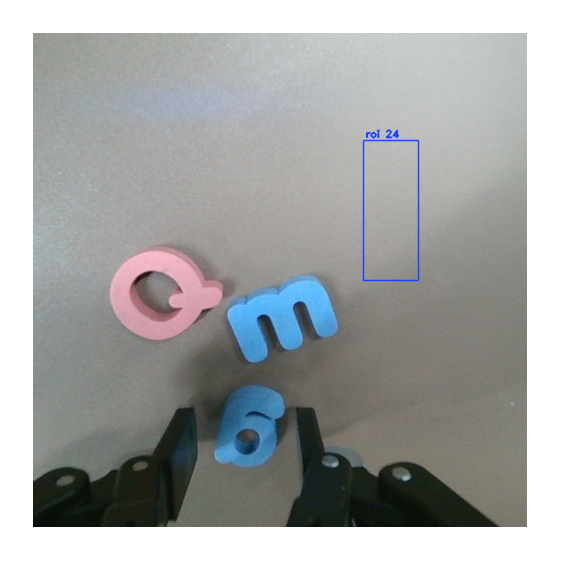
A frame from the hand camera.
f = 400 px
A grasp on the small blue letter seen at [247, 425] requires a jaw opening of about 2.2 centimetres.
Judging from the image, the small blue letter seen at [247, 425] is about 3.4 centimetres long.
